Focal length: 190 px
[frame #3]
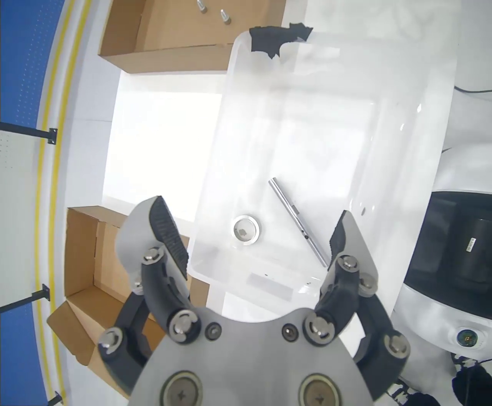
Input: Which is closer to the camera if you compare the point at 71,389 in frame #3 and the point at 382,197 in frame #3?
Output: the point at 382,197 in frame #3
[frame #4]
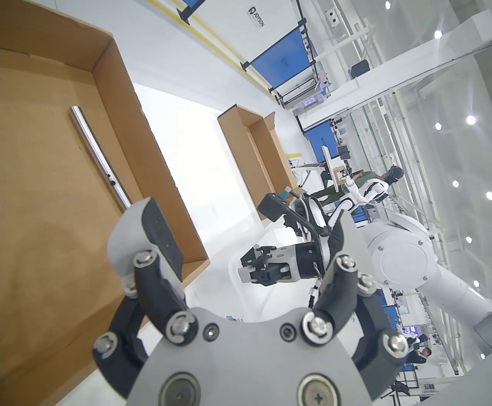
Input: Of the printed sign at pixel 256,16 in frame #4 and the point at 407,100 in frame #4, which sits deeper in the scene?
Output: the point at 407,100 in frame #4
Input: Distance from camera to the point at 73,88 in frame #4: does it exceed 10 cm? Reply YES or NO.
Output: YES
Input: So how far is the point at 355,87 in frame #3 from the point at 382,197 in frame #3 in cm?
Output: 15.4 cm
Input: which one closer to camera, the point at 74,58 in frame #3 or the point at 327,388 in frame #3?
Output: the point at 327,388 in frame #3
